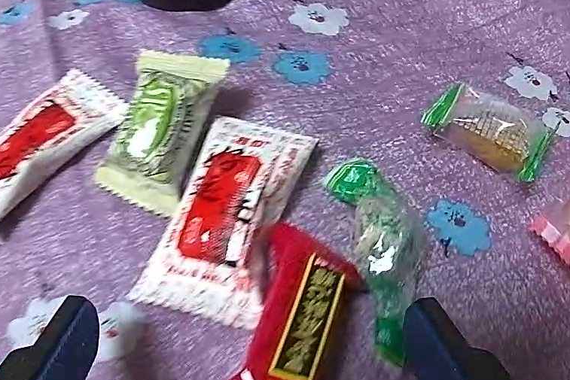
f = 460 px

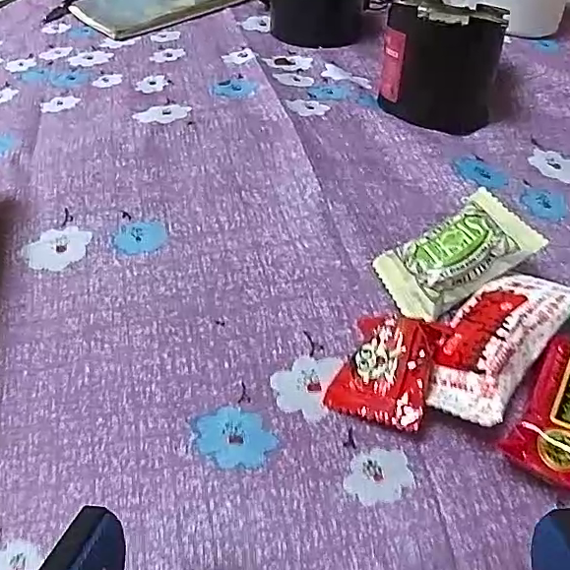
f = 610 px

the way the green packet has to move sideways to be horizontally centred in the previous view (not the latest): right.
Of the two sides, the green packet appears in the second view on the right.
